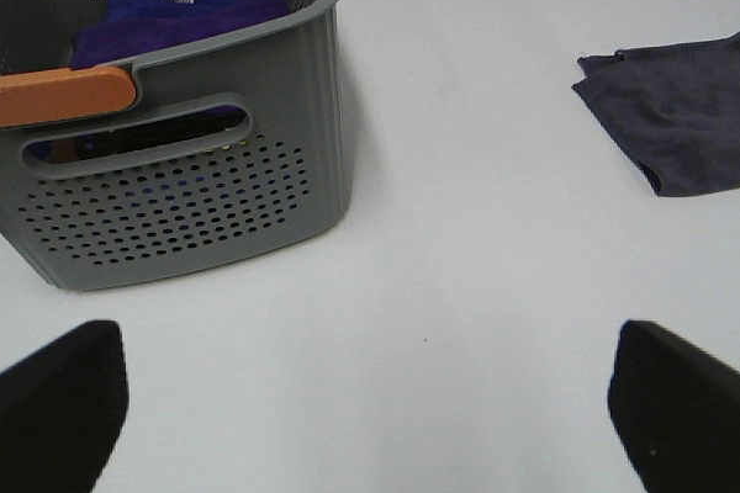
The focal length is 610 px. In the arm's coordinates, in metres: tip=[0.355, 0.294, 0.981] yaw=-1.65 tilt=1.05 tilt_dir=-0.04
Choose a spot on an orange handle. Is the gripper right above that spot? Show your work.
Orange handle: pixel (56, 96)
Where the gripper would land: below the picture
Gap right in the picture ≈ -0.138 m
Gap up in the picture ≈ 0.151 m
Picture right, in the arm's axes = (cos(yaw), sin(yaw)) = (cos(-1.65), sin(-1.65)) = (-0.079, -0.997)
Picture up, in the arm's axes = (-sin(yaw), cos(yaw)) = (0.997, -0.079)
Move = gap right · picture right + gap up · picture up = -0.138 · (-0.079, -0.997) + 0.151 · (0.997, -0.079) = (0.161, 0.126) m
New position = tip + move = (0.355, 0.294) + (0.161, 0.126) = (0.516, 0.420) m
Length of the move = √(0.161² + 0.126²) = 0.204 m
Lined up (within 0.02 m)? 0.204 ≥ 0.02, so no
